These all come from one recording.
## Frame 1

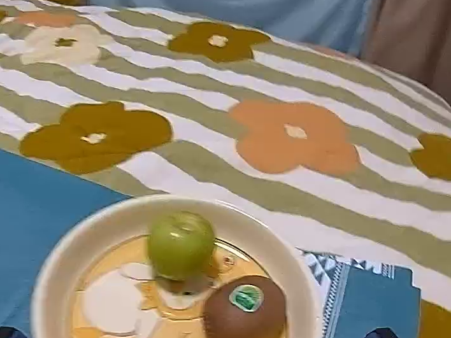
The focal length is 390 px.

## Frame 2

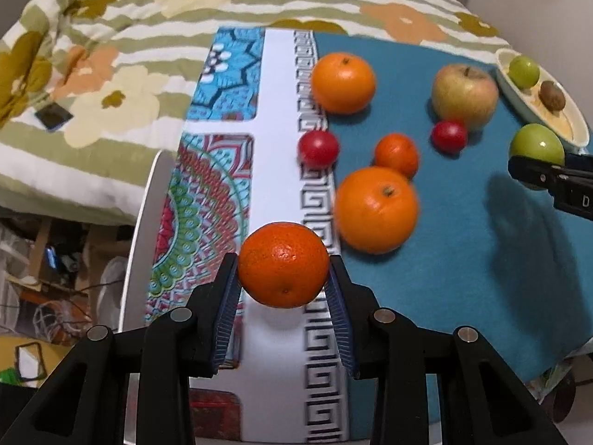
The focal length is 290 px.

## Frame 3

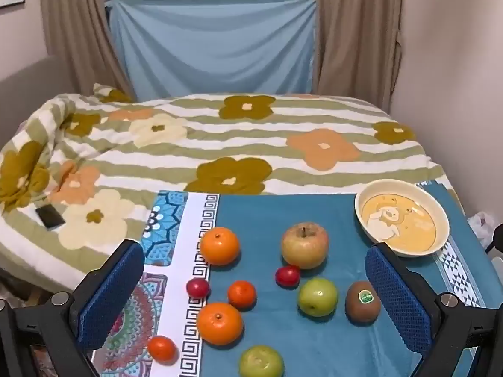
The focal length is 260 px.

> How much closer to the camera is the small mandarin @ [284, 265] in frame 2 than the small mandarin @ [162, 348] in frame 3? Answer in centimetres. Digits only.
14.4
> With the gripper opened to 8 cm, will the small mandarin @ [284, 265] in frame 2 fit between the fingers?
Yes.
